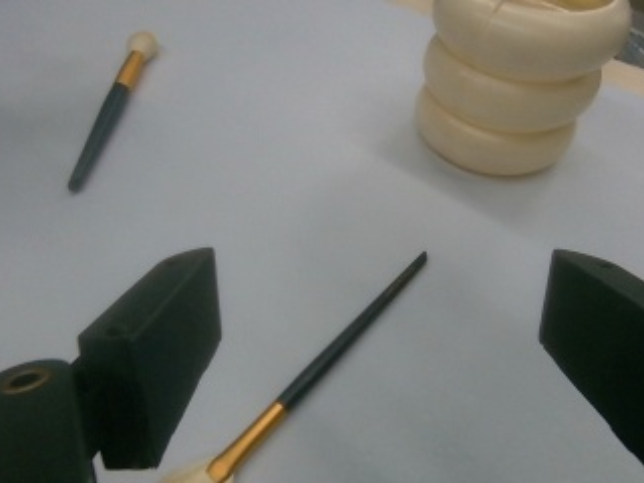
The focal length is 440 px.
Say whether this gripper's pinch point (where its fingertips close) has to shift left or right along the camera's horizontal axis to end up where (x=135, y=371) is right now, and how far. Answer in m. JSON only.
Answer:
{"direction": "left", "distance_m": 0.042}

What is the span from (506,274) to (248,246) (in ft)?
0.450

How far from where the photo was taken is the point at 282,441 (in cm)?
17.3

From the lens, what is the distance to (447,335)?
7.95 inches

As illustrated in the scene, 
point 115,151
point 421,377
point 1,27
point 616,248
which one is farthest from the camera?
point 1,27

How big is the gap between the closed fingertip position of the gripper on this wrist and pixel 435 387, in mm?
99

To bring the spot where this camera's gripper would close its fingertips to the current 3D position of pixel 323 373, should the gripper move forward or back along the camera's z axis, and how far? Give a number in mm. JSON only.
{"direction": "forward", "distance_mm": 78}

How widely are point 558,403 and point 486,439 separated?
0.037 metres

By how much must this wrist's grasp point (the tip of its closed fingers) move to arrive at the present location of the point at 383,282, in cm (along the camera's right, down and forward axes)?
(1.8, 1.2, 11.0)

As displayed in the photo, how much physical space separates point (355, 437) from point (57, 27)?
43.3 centimetres

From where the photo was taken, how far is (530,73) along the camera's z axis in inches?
8.41

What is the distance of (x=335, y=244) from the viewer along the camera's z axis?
238 millimetres

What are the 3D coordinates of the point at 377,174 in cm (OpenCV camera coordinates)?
(3.5, -4.3, 27.5)

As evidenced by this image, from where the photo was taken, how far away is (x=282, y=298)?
8.50 inches

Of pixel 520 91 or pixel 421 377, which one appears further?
pixel 520 91

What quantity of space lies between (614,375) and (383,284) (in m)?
0.148

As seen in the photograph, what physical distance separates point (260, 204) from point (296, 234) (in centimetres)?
3.2

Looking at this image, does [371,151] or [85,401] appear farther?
[371,151]

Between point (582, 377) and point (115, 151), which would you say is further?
point (115, 151)

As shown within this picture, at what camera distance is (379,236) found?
0.241 m

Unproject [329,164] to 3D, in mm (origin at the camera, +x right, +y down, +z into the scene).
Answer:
(5, -50, 281)

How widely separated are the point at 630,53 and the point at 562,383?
2.121 m

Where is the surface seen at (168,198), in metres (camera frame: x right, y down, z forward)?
(-0.090, -0.026, 0.261)

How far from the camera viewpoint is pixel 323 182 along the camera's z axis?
0.271 m

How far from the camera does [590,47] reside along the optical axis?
20.7 centimetres

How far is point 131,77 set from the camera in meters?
0.330

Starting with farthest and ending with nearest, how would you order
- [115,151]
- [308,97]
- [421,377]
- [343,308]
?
[308,97]
[115,151]
[343,308]
[421,377]
